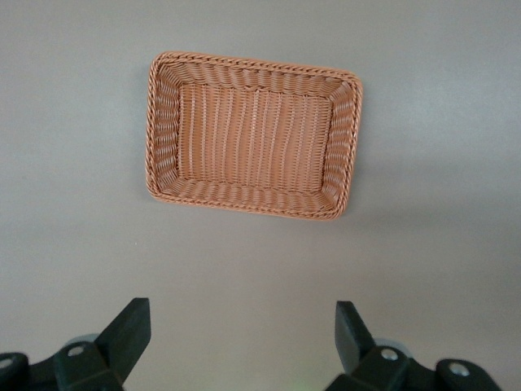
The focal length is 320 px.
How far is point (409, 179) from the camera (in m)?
0.581
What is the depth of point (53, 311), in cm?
64.9
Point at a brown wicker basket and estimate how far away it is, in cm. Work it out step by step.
Pixel: (248, 134)
Endpoints: (148, 123), (355, 147)
Span in pixels = sqrt((355 - 148)^2 + (147 - 123)^2) = 208 px
Actual span ≈ 34.2 cm
Depth = focal length * actual span / span in pixels = 320 * 34.2 / 208 = 52.6 cm
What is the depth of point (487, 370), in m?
0.647
